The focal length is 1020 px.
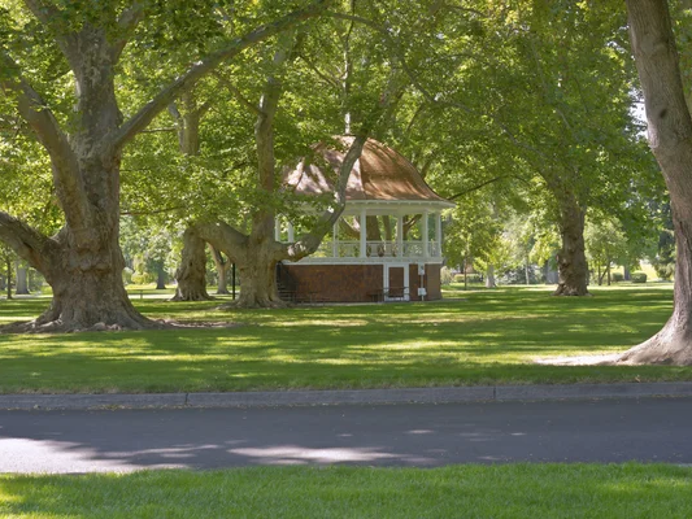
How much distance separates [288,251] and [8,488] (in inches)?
1158

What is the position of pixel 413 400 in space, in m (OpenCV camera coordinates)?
(0.78, 1.63, 11.75)

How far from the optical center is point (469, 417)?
33.5 ft

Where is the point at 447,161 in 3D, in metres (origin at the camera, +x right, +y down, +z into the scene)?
(4.51, -4.36, 45.30)

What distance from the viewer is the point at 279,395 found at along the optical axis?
1177 centimetres

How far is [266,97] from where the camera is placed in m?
33.7

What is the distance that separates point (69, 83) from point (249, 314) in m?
9.09

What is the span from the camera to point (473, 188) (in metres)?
50.2

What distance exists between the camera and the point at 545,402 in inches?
448

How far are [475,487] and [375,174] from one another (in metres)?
39.2

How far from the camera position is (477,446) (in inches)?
328

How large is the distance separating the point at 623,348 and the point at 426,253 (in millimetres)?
28011

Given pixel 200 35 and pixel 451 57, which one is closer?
pixel 200 35

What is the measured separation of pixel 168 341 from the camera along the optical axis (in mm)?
19831

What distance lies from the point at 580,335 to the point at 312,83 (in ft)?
57.5

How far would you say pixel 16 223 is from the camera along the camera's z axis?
945 inches

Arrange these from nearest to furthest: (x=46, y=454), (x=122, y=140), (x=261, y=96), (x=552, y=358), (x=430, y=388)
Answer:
(x=46, y=454) → (x=430, y=388) → (x=552, y=358) → (x=122, y=140) → (x=261, y=96)

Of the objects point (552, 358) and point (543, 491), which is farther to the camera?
point (552, 358)

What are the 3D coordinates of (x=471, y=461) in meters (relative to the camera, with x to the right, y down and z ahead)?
(0.95, 1.52, 7.66)

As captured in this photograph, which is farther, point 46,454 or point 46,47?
point 46,47

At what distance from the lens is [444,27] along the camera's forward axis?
90.4 feet

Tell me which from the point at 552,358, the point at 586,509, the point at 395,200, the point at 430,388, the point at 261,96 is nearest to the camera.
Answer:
the point at 586,509

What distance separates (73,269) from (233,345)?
21.4 ft
